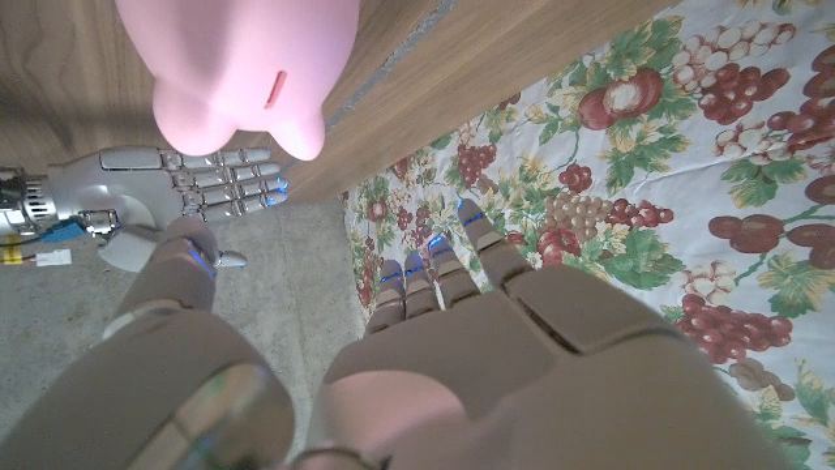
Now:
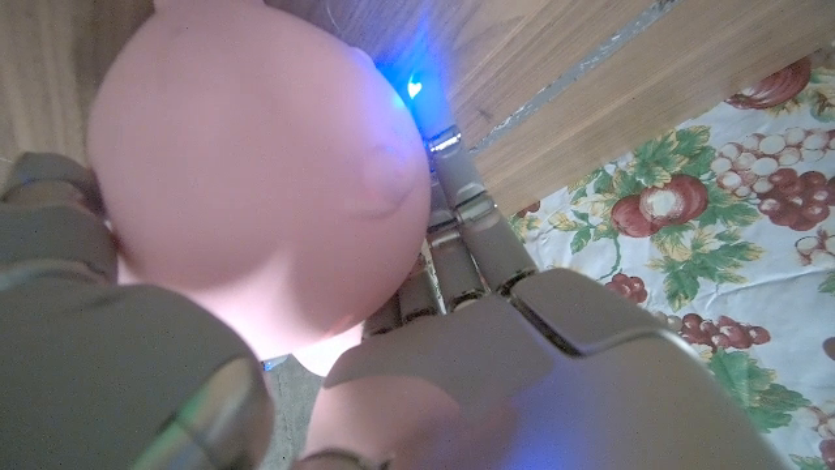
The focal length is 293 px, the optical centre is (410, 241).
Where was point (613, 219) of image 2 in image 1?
[579, 112]
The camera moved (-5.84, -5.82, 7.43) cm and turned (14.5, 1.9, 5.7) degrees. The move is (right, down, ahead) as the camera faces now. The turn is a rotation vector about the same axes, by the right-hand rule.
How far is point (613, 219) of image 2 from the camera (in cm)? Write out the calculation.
Same point in image 1: (579, 112)
Lens distortion: small, but non-square pixels can throw off triangulation
Estimated depth ≈ 41.6 cm
